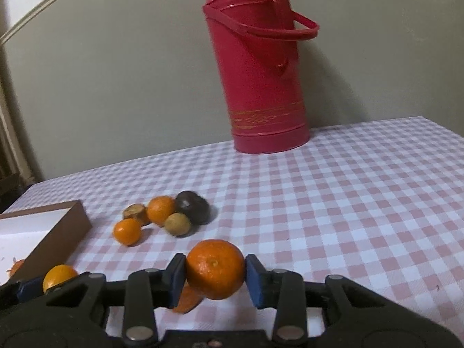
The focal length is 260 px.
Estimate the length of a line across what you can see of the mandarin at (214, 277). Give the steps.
Actual span ≈ 3.2 cm
Edges: (214, 299), (216, 239)
Span in the image = sqrt((216 - 214)^2 + (299 - 239)^2) = 60 px
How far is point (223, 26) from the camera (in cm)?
34.7
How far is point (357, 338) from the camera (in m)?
0.049
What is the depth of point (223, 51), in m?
0.380
